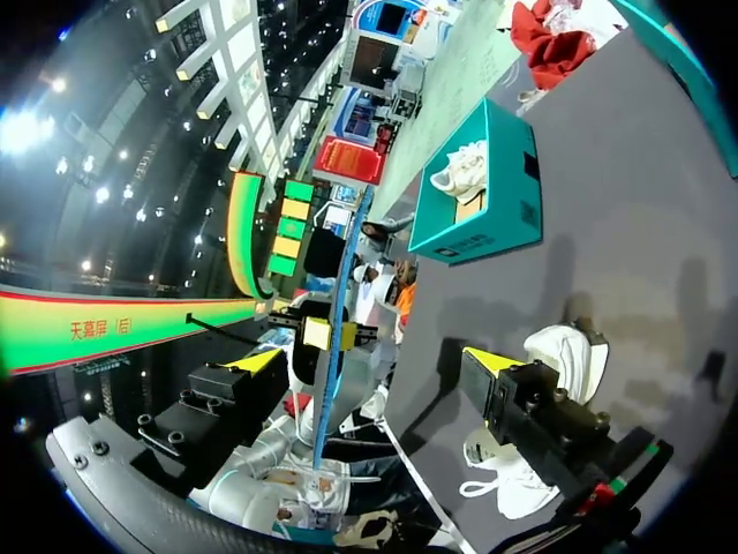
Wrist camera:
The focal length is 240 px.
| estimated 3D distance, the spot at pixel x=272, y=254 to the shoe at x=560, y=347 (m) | 8.20 |
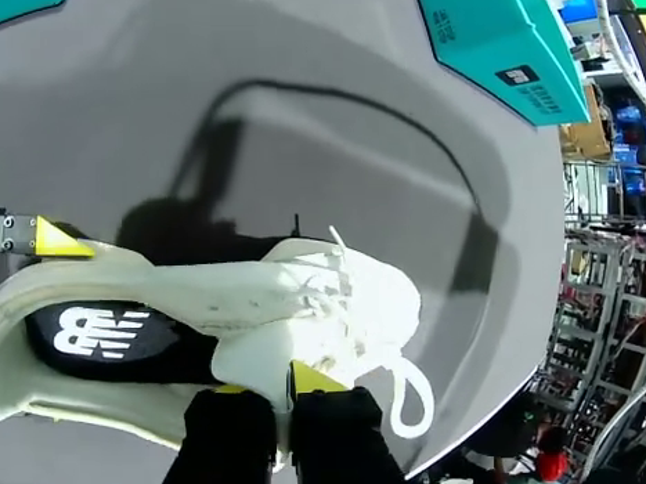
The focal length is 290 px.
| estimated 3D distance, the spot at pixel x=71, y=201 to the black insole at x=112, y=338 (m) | 0.10 |
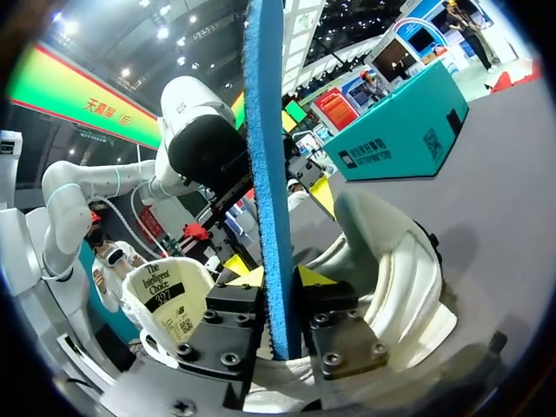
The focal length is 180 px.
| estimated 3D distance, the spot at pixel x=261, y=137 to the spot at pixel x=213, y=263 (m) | 2.16 |
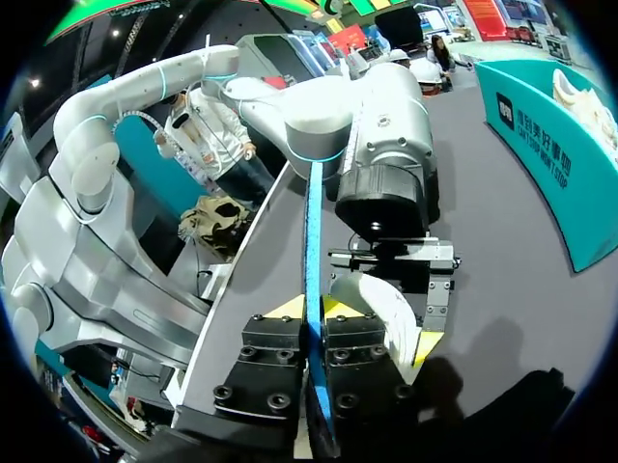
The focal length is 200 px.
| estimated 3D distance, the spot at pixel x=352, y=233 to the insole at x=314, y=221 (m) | 0.23 |
